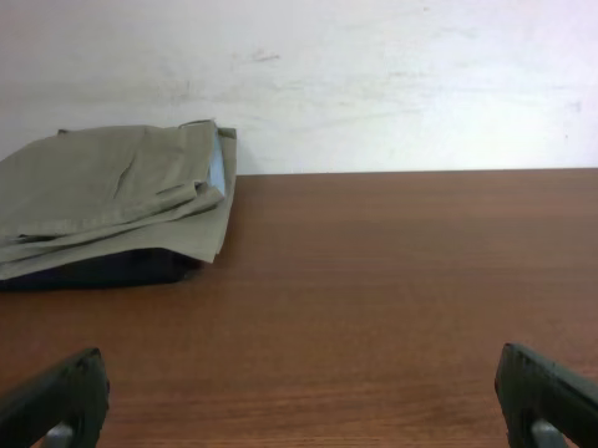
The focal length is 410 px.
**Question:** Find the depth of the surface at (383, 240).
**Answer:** 0.459 m

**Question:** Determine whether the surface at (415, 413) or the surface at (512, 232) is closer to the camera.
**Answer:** The surface at (415, 413)

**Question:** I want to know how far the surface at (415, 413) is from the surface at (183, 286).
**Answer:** 0.241 m

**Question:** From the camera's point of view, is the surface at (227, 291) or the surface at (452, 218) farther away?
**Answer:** The surface at (452, 218)

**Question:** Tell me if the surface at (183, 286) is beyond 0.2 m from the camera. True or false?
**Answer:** True

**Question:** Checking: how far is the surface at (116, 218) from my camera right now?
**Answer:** 0.410 m

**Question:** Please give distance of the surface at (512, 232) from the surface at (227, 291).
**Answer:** 0.332 m

